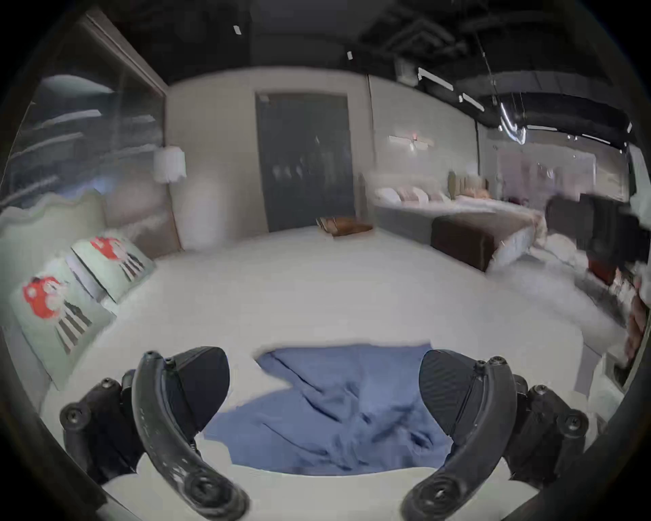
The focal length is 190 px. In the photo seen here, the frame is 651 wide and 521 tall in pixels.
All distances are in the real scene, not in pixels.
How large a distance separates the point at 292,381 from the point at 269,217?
2704mm

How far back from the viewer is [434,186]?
3.239 metres

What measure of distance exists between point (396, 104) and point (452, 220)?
276.7 centimetres

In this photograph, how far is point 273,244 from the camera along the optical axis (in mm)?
1064

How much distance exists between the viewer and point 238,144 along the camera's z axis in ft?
7.222

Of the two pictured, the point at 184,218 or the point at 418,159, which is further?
the point at 418,159

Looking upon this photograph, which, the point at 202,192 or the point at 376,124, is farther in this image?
the point at 376,124

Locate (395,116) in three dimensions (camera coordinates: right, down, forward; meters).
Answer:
(1.257, -2.627, 2.738)

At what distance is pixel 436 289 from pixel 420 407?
38.2 centimetres

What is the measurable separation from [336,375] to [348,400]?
5.2cm

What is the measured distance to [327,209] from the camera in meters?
3.006

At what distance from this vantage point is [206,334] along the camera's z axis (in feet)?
1.304

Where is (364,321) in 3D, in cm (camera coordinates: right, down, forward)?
(8.9, 14.3, 42.7)

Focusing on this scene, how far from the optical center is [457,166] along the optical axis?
3551 millimetres

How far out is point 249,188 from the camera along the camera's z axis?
8.140 ft

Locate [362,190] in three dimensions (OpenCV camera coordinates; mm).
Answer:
(585, -1132, 2970)

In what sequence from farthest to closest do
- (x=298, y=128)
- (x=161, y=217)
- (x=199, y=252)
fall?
(x=298, y=128) → (x=161, y=217) → (x=199, y=252)

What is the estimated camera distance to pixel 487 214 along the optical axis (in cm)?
186.1

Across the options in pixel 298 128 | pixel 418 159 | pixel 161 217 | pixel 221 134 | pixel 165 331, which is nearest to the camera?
pixel 165 331

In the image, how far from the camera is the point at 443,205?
2404 millimetres

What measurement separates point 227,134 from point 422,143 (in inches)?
137.96

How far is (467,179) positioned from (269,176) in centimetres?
455.7

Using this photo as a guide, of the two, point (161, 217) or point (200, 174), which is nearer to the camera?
point (161, 217)
